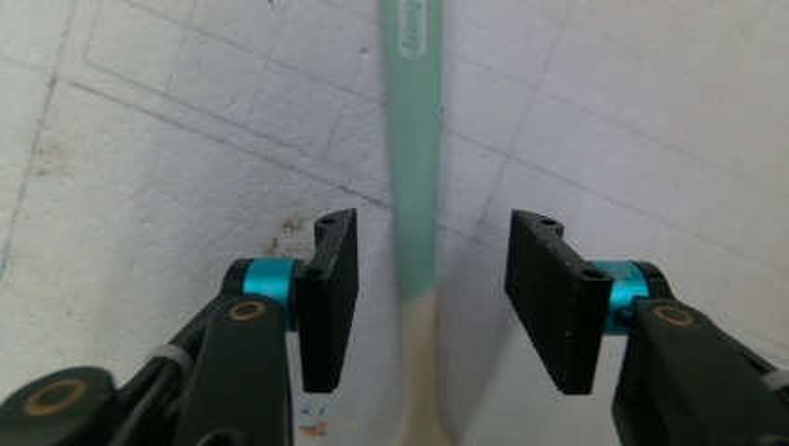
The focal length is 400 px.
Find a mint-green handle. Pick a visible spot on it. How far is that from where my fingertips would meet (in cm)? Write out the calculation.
Where the fingertips would meet: pixel (431, 245), depth ≈ 11.2 cm
Mint-green handle: pixel (412, 28), depth ≈ 10.6 cm
Forward = object depth − fingertip depth = 10.6 − 11.2 = -0.6 cm
Right of the fingertips ≈ -0.6 cm
Down from the fingertips ≈ -5.8 cm
Total distance = √(forward² + right² + down²) = √((-0.6)² + (-0.6)² + (-5.8)²) = 5.9 cm
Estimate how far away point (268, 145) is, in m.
0.110
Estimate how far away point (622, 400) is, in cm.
7.0
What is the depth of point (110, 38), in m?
0.108
